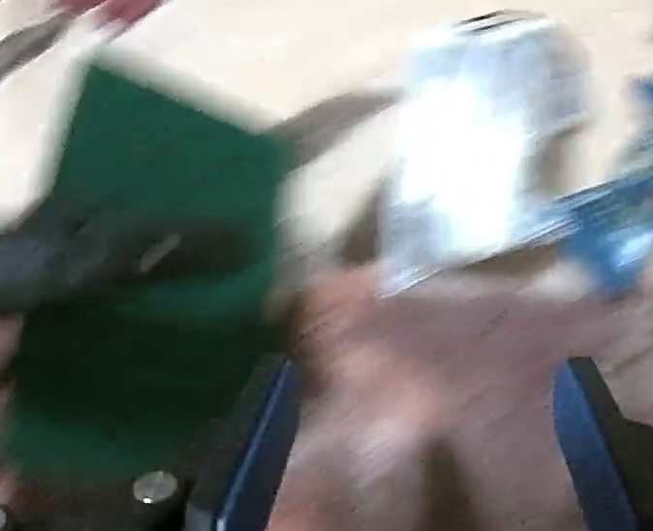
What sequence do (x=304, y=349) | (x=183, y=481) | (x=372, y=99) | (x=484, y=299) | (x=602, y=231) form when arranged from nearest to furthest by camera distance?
(x=183, y=481) → (x=602, y=231) → (x=484, y=299) → (x=304, y=349) → (x=372, y=99)

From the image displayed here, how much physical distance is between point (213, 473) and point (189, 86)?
0.317 m

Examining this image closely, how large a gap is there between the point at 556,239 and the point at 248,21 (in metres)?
0.280

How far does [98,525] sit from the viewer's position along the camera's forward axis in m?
0.075

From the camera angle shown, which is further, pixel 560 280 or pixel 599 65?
pixel 599 65

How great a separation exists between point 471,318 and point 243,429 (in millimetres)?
118

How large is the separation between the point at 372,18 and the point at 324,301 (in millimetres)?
154

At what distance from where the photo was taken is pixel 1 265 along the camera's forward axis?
0.431 feet

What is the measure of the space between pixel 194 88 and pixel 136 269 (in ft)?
0.762

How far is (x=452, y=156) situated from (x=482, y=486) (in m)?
0.107

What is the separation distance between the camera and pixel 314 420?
21.2 cm

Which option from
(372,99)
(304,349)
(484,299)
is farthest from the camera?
(372,99)

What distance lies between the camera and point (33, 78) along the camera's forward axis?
1.730ft

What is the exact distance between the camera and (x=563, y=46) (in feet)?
0.717

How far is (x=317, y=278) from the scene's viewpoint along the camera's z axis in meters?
0.231

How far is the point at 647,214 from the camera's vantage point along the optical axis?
168 mm

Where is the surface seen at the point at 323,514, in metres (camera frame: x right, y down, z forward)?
(-0.003, 0.085, 0.193)

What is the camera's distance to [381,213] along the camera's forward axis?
0.742ft

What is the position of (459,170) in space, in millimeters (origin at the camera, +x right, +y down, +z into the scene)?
(43, -31, 188)

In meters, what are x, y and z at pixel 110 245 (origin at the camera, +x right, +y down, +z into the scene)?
(-0.054, -0.004, 0.142)

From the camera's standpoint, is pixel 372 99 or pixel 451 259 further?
pixel 372 99

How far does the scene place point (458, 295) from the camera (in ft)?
0.662
